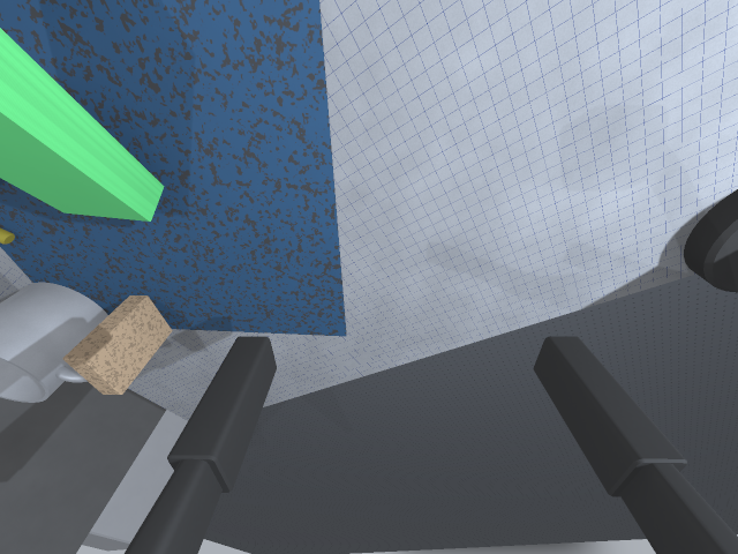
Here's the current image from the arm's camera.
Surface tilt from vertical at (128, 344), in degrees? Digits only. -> 0
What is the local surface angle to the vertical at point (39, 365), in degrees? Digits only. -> 0
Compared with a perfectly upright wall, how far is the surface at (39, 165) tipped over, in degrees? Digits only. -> 56
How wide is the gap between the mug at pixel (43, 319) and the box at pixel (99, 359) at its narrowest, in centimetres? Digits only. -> 1.0
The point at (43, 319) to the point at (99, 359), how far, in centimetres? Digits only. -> 8.0
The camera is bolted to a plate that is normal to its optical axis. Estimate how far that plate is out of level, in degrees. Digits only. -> 38
